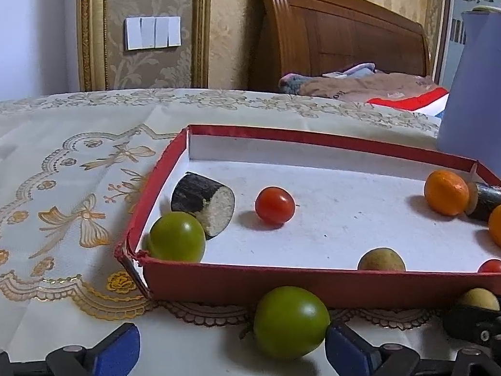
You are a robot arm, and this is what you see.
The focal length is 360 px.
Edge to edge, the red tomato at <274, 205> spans 2.7 cm.
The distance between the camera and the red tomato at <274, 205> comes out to 23.8 cm.
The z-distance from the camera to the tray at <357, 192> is 30.0 cm.
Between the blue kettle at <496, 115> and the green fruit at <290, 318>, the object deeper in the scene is the blue kettle.
